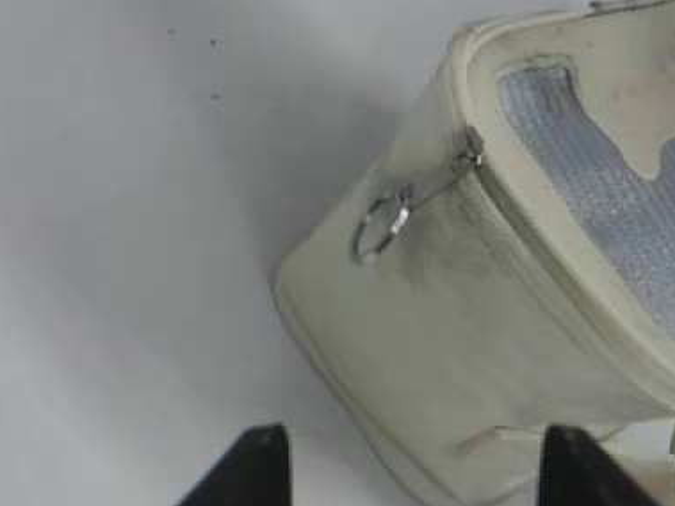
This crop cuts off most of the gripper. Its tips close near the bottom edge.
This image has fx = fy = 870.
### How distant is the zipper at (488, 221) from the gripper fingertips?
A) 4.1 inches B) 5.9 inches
B) 5.9 inches

